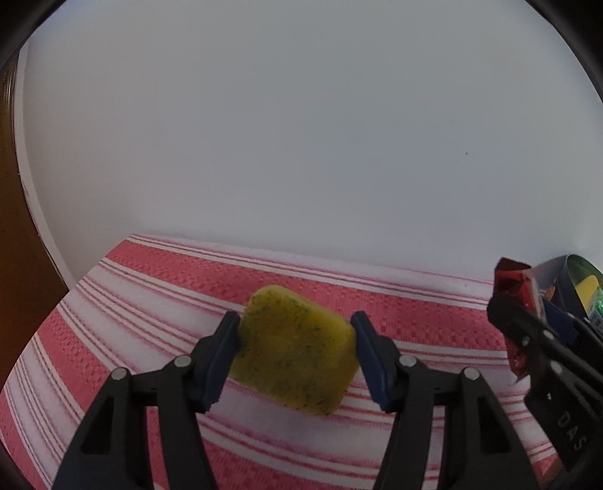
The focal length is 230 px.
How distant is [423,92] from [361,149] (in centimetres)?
8.3

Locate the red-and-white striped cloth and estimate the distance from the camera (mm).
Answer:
[158,286], 233 mm

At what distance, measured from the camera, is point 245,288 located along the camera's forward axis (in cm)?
23.2

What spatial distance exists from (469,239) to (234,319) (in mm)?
252

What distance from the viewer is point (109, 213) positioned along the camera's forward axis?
0.36 metres

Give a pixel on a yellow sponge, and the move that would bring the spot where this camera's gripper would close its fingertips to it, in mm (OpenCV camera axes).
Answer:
(297, 349), offset (1, 6, -34)

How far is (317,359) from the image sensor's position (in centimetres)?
9.5

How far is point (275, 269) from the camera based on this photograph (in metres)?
0.26

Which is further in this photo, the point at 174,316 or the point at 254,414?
the point at 174,316

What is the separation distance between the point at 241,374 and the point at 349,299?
14.3 centimetres

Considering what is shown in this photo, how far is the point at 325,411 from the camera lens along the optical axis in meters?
0.09

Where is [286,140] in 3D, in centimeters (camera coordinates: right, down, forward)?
(-0.9, -11.3, 20.8)

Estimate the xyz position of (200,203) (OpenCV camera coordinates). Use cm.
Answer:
(-12.6, -6.9, 28.2)

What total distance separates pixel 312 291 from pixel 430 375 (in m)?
0.17

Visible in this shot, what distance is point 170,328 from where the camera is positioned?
0.19m

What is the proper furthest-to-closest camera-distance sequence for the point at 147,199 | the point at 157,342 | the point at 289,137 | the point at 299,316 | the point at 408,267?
1. the point at 147,199
2. the point at 408,267
3. the point at 289,137
4. the point at 157,342
5. the point at 299,316

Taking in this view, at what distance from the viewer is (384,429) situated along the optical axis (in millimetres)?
115

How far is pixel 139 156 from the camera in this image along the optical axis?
263mm

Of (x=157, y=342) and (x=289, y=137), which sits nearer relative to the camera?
(x=157, y=342)
